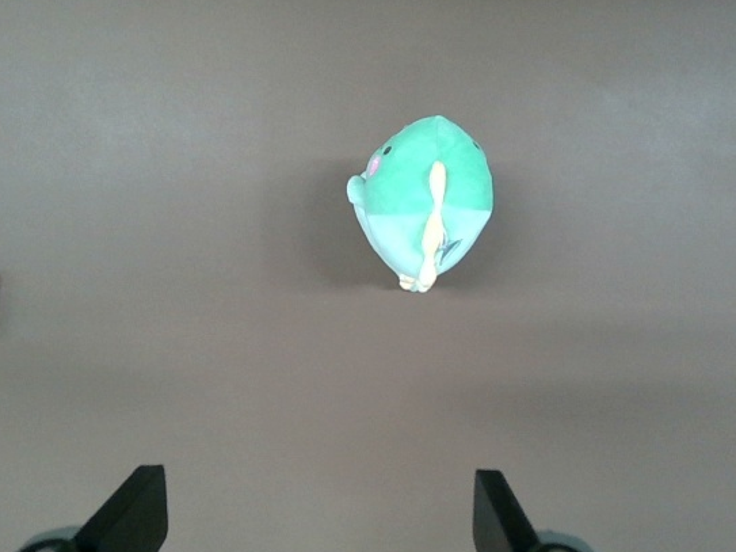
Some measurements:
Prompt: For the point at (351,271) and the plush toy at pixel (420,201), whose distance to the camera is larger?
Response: point at (351,271)

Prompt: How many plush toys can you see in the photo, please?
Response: Just one.

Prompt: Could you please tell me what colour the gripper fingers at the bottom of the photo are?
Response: They are black.

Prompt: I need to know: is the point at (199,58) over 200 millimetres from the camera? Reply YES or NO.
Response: YES

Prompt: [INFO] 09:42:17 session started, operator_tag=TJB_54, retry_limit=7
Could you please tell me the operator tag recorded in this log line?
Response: TJB_54

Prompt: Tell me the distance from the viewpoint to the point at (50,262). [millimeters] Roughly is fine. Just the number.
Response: 581

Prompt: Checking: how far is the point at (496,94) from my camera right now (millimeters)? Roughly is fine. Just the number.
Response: 552

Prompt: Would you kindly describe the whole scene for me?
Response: A small, rounded plush toy in green and pale blue rests on a plain grey-brown surface, with soft shadows around it. Two dark gripper fingers reach into view at the bottom left and bottom right. The rest of the surface looks empty.

